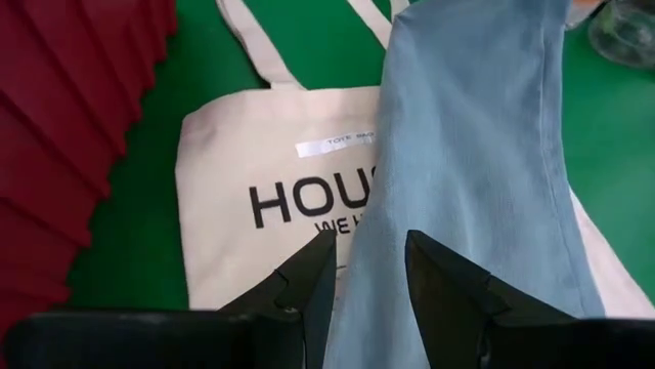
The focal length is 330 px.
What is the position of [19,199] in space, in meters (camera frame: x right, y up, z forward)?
(-0.136, -0.005, 0.144)

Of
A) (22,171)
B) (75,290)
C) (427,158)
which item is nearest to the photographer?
(22,171)

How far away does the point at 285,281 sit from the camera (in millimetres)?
70

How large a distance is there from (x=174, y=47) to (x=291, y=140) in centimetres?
13.6

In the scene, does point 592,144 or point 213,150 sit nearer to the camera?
point 213,150

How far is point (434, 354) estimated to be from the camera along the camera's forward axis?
81 millimetres

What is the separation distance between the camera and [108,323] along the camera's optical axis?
0.116 feet

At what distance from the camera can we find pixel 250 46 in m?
0.289

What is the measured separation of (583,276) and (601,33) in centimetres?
29.5

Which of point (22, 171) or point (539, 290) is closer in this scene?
point (22, 171)

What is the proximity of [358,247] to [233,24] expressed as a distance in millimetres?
232

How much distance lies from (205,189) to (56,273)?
0.092m

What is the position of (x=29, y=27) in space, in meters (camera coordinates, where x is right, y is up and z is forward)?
(-0.124, 0.066, 0.135)

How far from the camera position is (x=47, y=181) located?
162mm

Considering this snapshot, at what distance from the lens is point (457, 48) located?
0.947ft

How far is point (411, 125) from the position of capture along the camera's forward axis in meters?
0.252

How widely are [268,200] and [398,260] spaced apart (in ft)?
0.318

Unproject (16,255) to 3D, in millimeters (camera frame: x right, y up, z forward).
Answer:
(-142, -31, 149)

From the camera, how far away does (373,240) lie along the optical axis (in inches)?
8.47

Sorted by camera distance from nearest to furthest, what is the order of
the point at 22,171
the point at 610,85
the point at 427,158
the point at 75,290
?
the point at 22,171
the point at 75,290
the point at 427,158
the point at 610,85

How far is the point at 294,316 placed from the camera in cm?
5.6

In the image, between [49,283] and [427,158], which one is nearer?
[49,283]

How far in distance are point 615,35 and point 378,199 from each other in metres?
0.362
